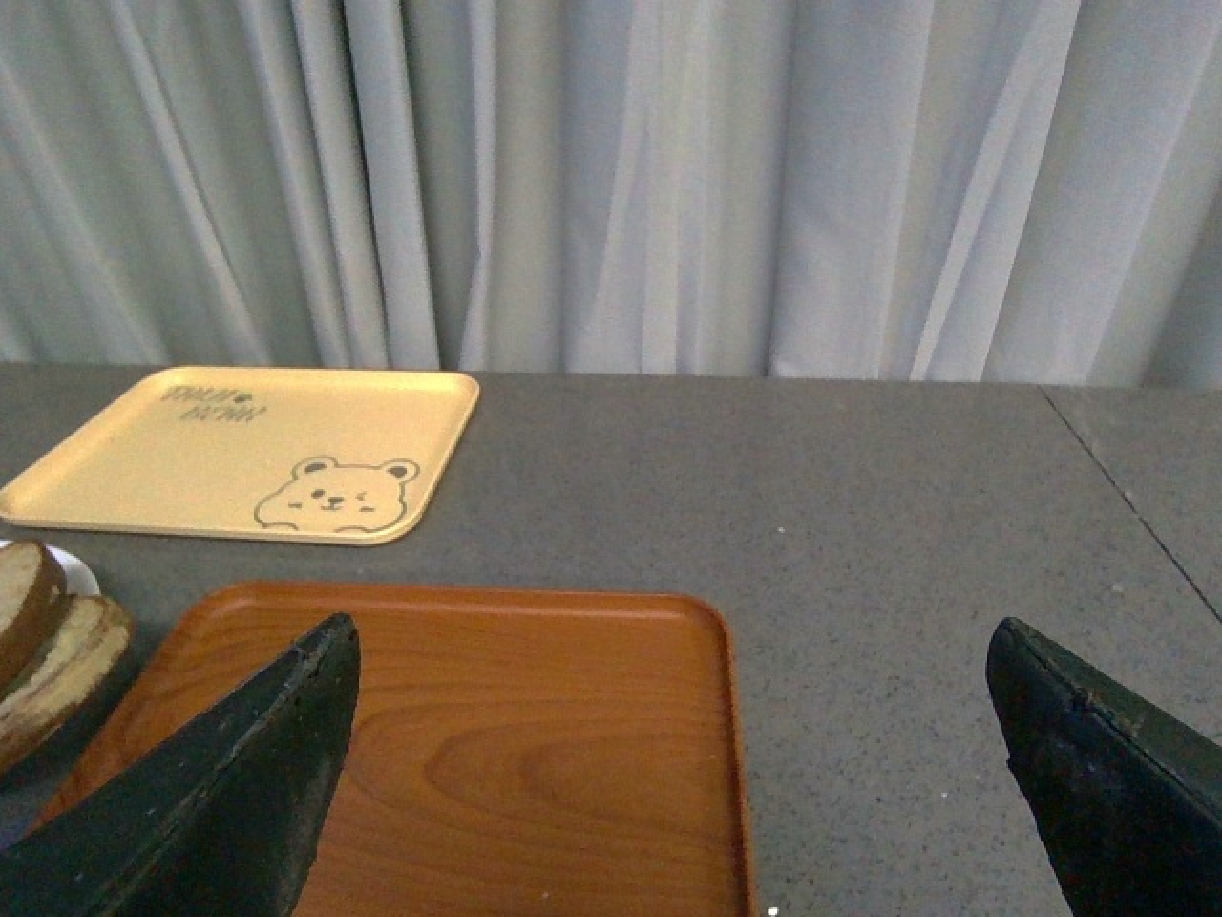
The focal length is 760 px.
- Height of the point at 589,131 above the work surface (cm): 21.2
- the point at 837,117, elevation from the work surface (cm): 22.4
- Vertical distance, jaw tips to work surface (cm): 24.3
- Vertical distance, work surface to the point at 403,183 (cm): 17.2
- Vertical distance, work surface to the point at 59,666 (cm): 6.1
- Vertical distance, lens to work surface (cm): 31.7
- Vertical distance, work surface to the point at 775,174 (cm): 17.7
